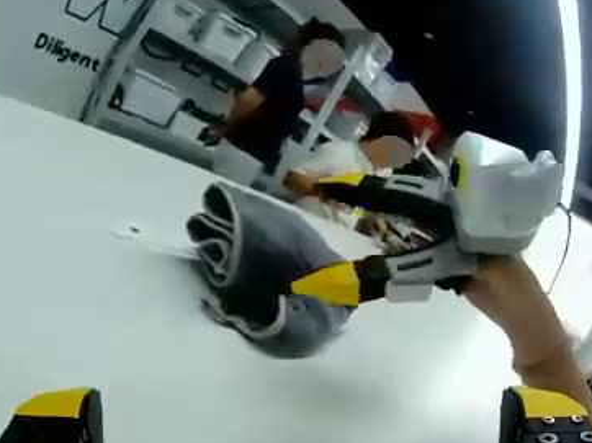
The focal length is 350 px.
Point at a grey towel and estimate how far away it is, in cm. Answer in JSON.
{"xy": [254, 246], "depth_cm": 27.9}
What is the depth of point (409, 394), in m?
0.32
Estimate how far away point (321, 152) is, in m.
1.63
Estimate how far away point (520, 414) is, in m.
0.08
